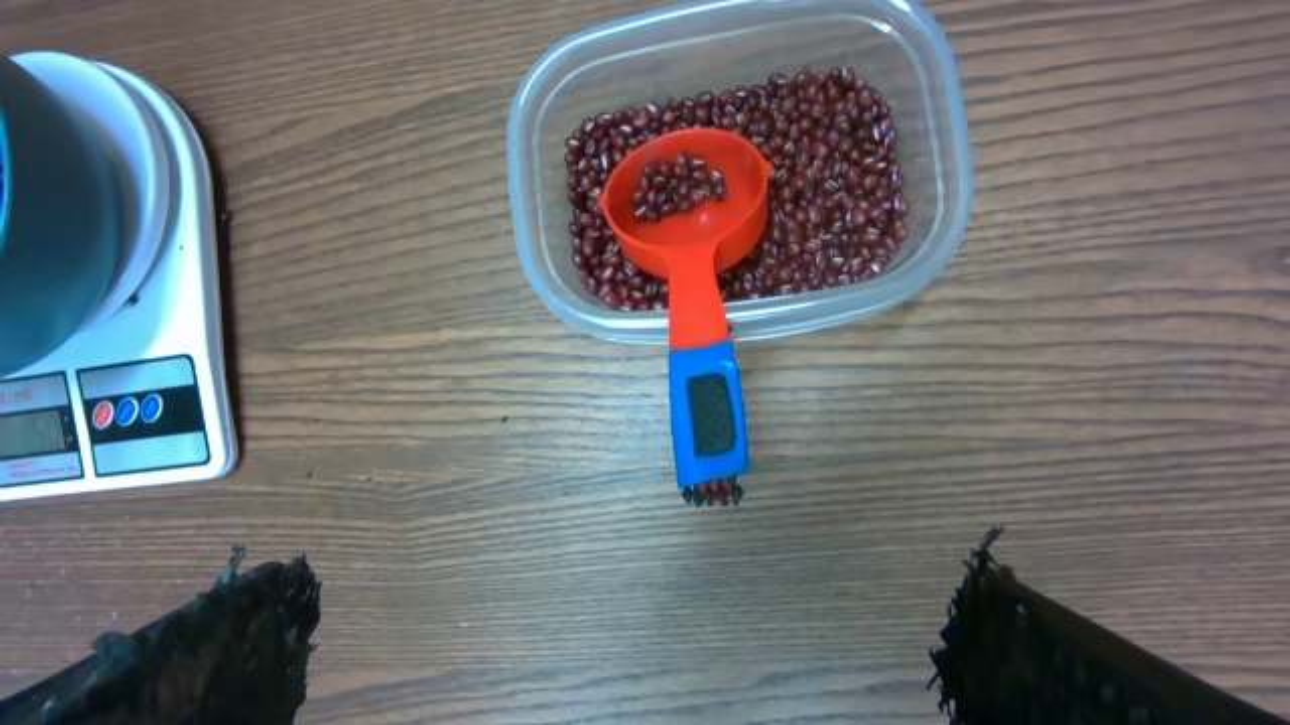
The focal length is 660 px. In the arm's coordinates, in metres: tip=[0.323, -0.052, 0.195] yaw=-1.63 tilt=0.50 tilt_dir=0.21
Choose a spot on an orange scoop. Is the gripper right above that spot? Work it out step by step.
Orange scoop: at (688, 250)
Where the gripper would land: (690, 492)
Error right in the picture ≈ -0.003 m
Error up in the picture ≈ 0.081 m
Picture right, in the arm's axes = (cos(yaw), sin(yaw)) = (cos(-1.63), sin(-1.63)) = (-0.059, -0.998)
Picture up, in the arm's axes = (-sin(yaw), cos(yaw)) = (0.998, -0.059)
Move = error right × picture right + error up × picture up = -0.003 × (-0.059, -0.998) + 0.081 × (0.998, -0.059) = (0.081, -0.002) m
Target = tip + move = (0.323, -0.052) + (0.081, -0.002) = (0.404, -0.054) m
Length of the move = √(0.081² + (-0.002)²) = 0.081 m
Lined up (within 0.02 m)? 0.081 ≥ 0.02, so no
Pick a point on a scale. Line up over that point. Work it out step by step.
Scale: at (117, 409)
Where the gripper would land: (690, 492)
Error right in the picture ≈ -0.294 m
Error up in the picture ≈ 0.021 m
Picture right, in the arm's axes = (cos(yaw), sin(yaw)) = (cos(-1.63), sin(-1.63)) = (-0.059, -0.998)
Picture up, in the arm's axes = (-sin(yaw), cos(yaw)) = (0.998, -0.059)
Move = error right × picture right + error up × picture up = -0.294 × (-0.059, -0.998) + 0.021 × (0.998, -0.059) = (0.038, 0.292) m
Target = tip + move = (0.323, -0.052) + (0.038, 0.292) = (0.361, 0.240) m
Length of the move = √(0.038² + 0.292²) = 0.294 m
Already lined up (within 0.02 m)? 0.294 ≥ 0.02, so no
